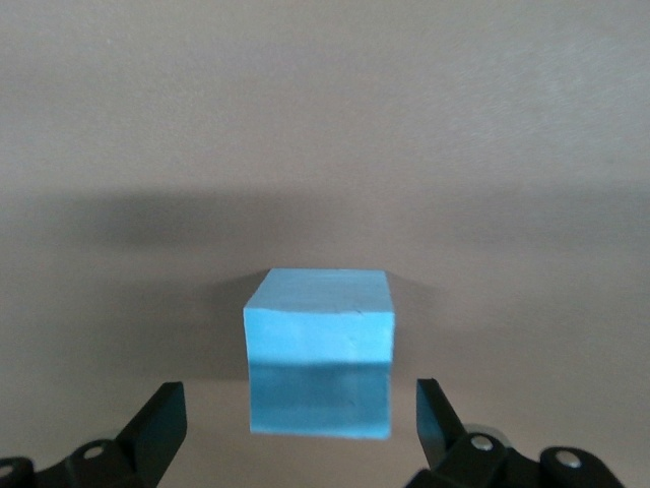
Prompt: Looking at the blue block, how wide is it? (Unit: centimetres) Return JSON.
Response: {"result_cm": 5.3}

